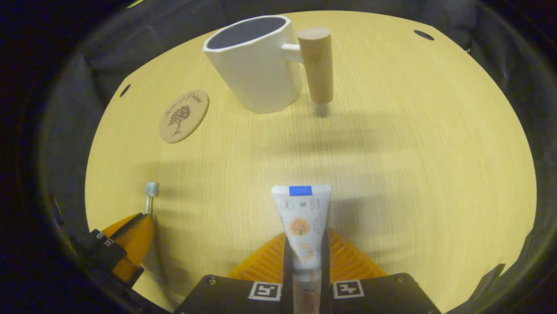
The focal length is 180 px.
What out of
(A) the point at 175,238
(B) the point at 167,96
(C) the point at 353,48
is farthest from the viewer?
(B) the point at 167,96

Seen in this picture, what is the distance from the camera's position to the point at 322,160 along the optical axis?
16.7cm

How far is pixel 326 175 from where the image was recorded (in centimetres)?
16.2

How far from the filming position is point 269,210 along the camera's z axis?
162 mm

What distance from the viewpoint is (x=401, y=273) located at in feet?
0.18

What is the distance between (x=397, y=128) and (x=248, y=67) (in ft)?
0.55

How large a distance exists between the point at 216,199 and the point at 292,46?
0.18 m

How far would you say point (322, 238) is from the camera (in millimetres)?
116

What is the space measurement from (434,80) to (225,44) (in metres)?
0.29

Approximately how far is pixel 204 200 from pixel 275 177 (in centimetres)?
8.7

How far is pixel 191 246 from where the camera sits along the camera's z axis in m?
0.17

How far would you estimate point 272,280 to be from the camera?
7.5 centimetres

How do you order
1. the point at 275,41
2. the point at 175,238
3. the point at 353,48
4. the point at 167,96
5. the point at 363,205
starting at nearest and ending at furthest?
the point at 275,41, the point at 363,205, the point at 175,238, the point at 353,48, the point at 167,96

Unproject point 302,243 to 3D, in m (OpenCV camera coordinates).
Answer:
(0.016, 0.071, 0.114)

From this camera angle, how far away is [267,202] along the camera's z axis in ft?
0.54

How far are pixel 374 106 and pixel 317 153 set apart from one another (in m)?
0.09

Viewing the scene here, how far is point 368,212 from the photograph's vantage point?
139 millimetres

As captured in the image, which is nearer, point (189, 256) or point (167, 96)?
point (189, 256)

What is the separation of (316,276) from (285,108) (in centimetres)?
19.3

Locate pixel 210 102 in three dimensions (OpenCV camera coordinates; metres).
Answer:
(-0.101, -0.087, 0.232)

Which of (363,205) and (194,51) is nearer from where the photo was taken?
(363,205)

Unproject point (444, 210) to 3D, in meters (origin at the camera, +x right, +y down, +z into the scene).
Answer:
(0.170, 0.063, 0.115)

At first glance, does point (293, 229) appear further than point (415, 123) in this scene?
No
